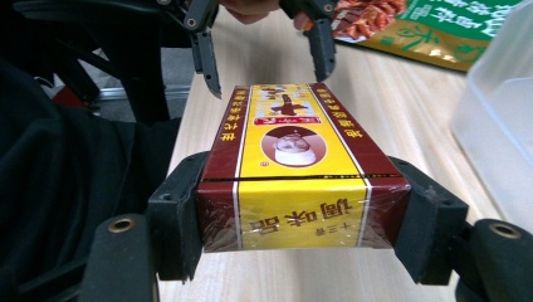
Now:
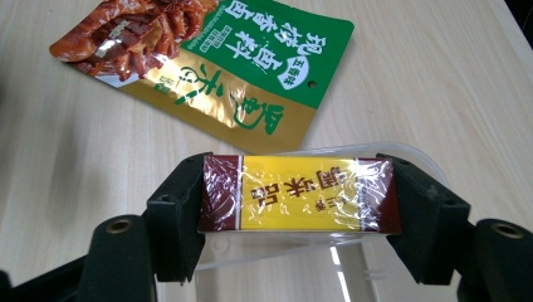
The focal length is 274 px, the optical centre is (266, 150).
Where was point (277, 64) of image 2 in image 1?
[477, 25]
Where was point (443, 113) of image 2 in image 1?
out of view
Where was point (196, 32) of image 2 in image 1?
[403, 10]
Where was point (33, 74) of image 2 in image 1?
[287, 43]
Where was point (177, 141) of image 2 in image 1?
[409, 73]
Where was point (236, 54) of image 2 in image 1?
[441, 20]
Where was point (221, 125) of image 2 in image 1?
[446, 61]
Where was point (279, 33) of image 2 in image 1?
[471, 7]
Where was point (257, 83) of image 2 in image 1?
[464, 36]
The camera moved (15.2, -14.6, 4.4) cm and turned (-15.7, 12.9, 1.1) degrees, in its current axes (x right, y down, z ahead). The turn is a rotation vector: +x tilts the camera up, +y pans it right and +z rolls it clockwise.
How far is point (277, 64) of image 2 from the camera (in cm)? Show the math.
Same point in image 1: (477, 25)
Lens distortion: small
Corrected for the turn = (477, 25) rotated by (15.7, -12.9, -1.1) degrees = (415, -57)
Disparity in x = 415 − 277 = 138 px
Pixels from centre = 415 − 266 = 149 px
Depth = (focal length × move right − pixels from centre × move ahead) ÷ disparity = (274 × 15.2 − 149 × 4.4) ÷ 138 = (4164.8 − 655.6) ÷ 138 = 3509.2 ÷ 138 = 25.4 cm
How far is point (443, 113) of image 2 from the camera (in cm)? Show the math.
Same point in image 1: out of view, so can't triangulate
Estimated depth ≈ 25.7 cm
